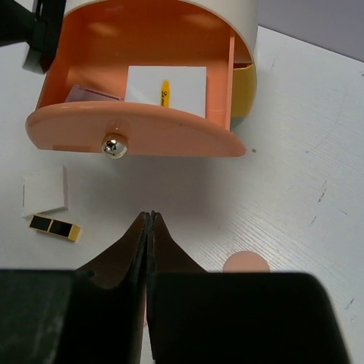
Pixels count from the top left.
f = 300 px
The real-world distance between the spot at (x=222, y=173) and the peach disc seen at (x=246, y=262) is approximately thirteen centimetres.
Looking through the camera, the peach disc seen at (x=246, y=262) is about thirty-nine centimetres away.
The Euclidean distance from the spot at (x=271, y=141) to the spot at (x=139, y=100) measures twenty-five centimetres.
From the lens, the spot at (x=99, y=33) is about thirty-three centimetres away.
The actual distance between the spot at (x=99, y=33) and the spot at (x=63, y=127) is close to fifteen centimetres.
